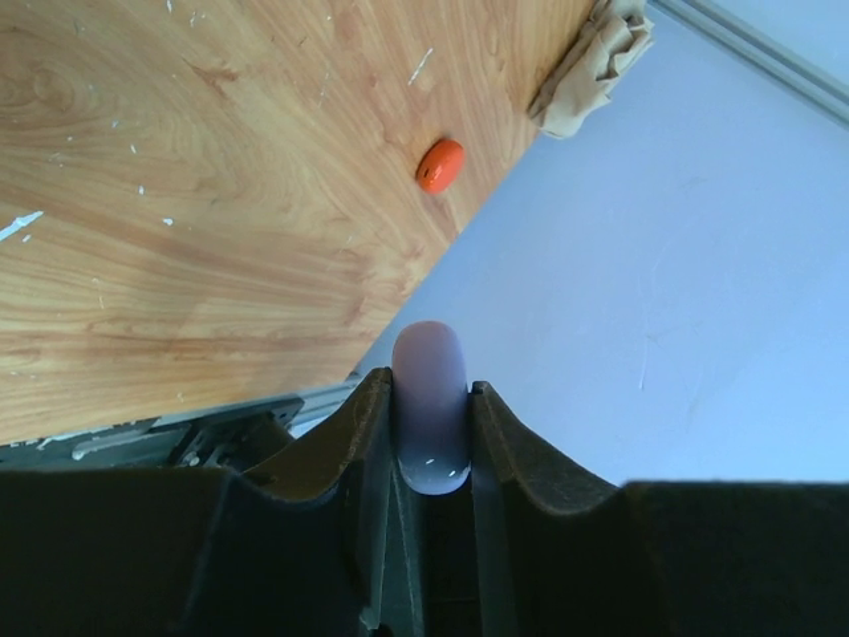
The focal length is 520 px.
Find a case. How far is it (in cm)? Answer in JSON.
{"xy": [430, 405], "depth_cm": 12.9}
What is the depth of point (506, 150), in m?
0.613
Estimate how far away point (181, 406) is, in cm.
37.6
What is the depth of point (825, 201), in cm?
71.2
